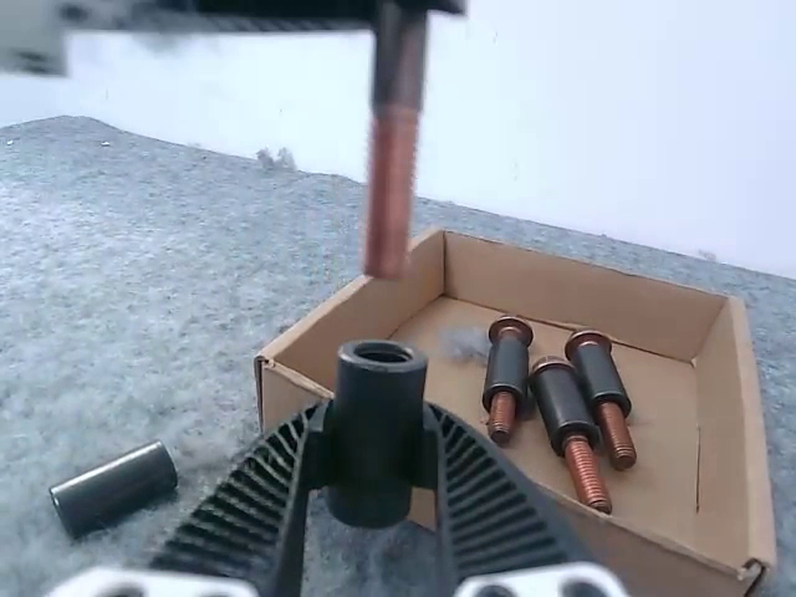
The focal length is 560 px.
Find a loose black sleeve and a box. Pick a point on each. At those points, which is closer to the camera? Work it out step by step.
Loose black sleeve: pixel (116, 489), depth ≈ 18.7 cm
Box: pixel (585, 292), depth ≈ 28.4 cm
Comparison: 18.7 < 28.4
Answer: loose black sleeve
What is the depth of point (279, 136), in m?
0.521
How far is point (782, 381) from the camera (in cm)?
26.7
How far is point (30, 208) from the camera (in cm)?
43.4
